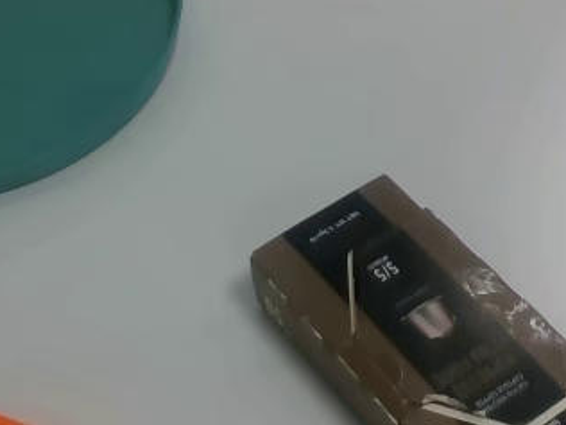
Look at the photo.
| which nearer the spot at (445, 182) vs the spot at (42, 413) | the spot at (42, 413) |
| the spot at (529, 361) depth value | 0.379 m |
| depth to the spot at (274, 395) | 0.421 m |
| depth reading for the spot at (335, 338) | 0.391 m |
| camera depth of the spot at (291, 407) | 0.416 m |
